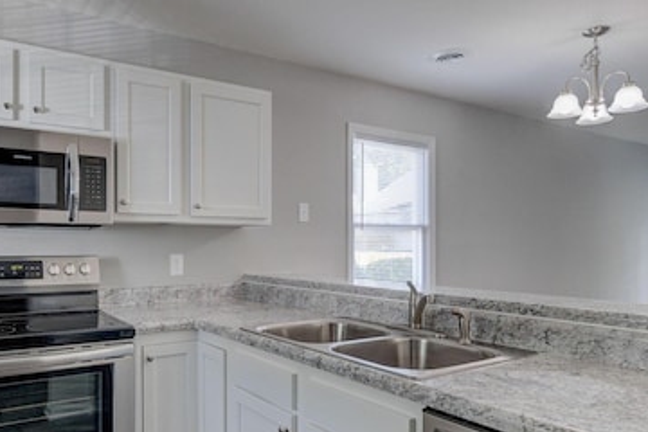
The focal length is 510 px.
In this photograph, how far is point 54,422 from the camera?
1791mm

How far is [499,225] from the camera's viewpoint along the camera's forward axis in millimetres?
4904

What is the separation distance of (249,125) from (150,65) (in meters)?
0.67

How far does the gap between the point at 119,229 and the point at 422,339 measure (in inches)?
65.9

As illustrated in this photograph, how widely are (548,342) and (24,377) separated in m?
1.77

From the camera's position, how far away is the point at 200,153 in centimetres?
263

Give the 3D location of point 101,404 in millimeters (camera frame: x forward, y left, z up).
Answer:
(1901, 893, -754)

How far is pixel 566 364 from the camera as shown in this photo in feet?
4.96

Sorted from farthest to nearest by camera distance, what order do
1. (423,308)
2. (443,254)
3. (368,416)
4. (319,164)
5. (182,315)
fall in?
(443,254) > (319,164) > (182,315) > (423,308) > (368,416)

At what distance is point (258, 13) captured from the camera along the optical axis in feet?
9.03

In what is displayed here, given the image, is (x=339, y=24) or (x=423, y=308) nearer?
(x=423, y=308)

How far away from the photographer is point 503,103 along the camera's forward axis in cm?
478

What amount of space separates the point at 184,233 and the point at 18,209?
1.03 m

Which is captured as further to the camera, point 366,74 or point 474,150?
point 474,150

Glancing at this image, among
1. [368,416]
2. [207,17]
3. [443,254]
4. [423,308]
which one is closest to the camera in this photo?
[368,416]

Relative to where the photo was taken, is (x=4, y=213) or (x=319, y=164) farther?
(x=319, y=164)

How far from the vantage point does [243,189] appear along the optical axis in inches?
110

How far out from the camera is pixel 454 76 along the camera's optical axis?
3.99 meters

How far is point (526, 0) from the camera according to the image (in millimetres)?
2809

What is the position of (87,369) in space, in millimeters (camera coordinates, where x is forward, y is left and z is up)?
(1861, 931, -603)

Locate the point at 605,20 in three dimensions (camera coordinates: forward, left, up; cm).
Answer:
(310, -147, 103)

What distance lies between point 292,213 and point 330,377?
202 centimetres

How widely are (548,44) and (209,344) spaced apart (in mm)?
2716
